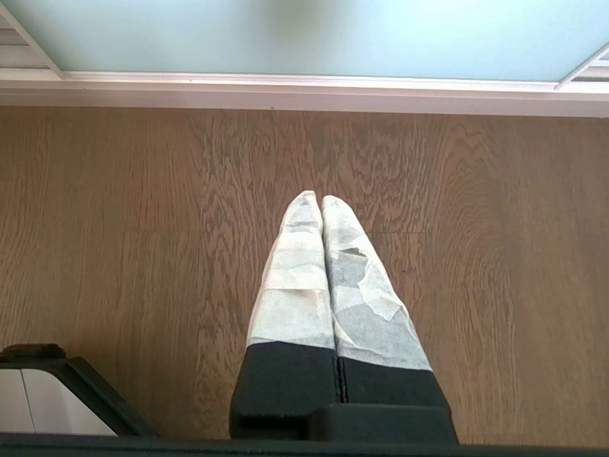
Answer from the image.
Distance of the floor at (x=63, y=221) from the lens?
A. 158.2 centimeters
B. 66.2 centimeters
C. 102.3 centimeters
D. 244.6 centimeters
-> B
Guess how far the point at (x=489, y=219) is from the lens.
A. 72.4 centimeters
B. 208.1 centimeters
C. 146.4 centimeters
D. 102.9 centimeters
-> A
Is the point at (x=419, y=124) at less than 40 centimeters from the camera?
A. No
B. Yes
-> A
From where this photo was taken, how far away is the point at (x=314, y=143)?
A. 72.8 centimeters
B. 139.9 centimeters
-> A
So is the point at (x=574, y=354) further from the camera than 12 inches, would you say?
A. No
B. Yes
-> B
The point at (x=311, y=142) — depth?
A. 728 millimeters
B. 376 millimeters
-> A
